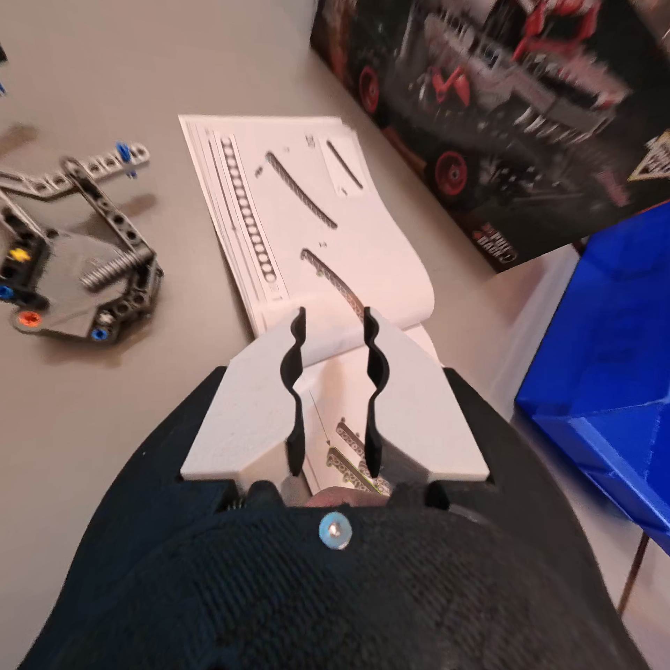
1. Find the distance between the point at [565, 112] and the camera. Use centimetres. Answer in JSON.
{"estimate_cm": 16.8}
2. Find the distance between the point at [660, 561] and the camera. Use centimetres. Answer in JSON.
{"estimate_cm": 28.4}
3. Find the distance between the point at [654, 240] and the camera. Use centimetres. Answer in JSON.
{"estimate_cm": 24.8}
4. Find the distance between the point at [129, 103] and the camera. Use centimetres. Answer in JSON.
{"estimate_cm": 18.0}
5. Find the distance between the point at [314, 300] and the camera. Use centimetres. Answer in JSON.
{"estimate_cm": 19.7}
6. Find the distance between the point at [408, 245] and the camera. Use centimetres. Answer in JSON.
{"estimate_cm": 23.5}
